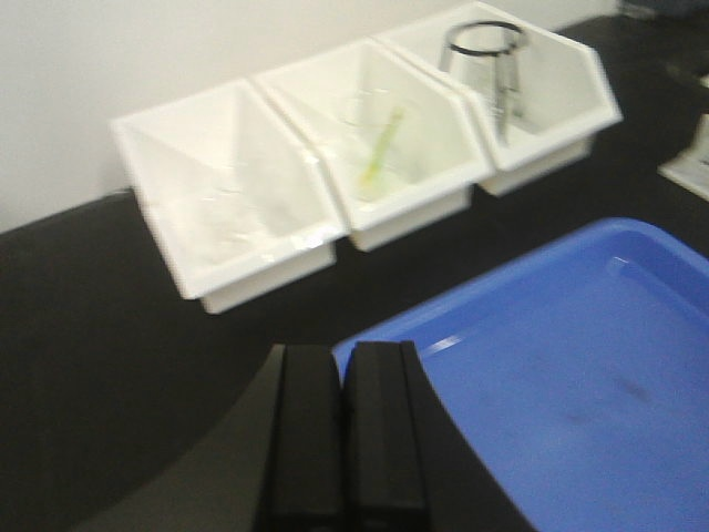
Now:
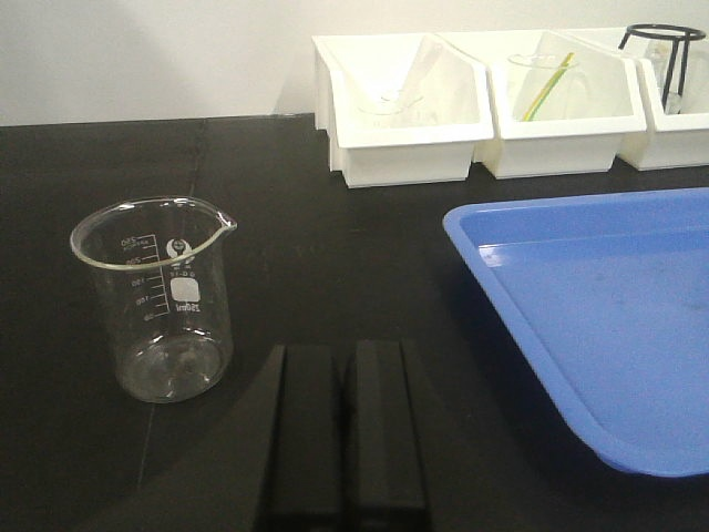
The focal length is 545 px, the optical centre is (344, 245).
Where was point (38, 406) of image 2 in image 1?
out of view
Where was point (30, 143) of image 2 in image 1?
out of view
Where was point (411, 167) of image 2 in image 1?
[271, 276]
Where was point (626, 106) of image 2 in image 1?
[465, 151]
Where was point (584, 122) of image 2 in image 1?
[430, 185]
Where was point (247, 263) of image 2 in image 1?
[124, 490]
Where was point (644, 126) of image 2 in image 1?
[486, 169]
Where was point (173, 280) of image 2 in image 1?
out of view
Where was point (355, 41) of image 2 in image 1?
[168, 114]
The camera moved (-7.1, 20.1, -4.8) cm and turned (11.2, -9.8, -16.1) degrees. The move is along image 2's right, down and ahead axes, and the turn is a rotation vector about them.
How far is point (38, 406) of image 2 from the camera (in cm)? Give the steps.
Same point in image 1: out of view, so can't triangulate
Estimated depth ≈ 31.4 cm
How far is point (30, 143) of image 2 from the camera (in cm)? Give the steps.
Same point in image 1: out of view, so can't triangulate
Estimated depth ≈ 67.6 cm
